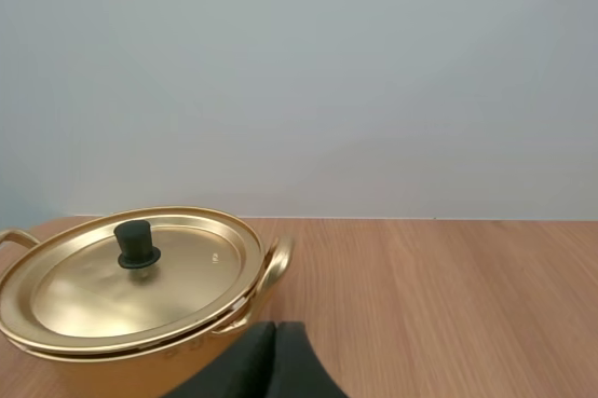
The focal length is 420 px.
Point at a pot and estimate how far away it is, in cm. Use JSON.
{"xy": [123, 369], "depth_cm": 23.2}
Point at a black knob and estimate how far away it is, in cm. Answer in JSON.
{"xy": [136, 244], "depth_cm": 27.4}
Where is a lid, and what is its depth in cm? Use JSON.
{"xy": [112, 292], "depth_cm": 25.8}
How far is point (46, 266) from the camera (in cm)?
28.8
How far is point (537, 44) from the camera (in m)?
0.406
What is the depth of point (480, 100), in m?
0.434
